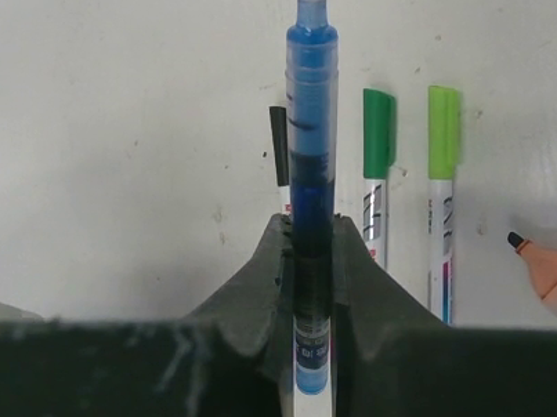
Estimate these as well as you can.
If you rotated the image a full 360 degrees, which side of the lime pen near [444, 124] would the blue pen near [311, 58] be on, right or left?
Left
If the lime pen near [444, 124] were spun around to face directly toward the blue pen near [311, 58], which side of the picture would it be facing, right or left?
Left
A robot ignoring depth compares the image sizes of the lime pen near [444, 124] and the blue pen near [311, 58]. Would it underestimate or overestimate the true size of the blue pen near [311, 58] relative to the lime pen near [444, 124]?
Overestimate
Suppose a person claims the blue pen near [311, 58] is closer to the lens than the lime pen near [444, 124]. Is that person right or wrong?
Right
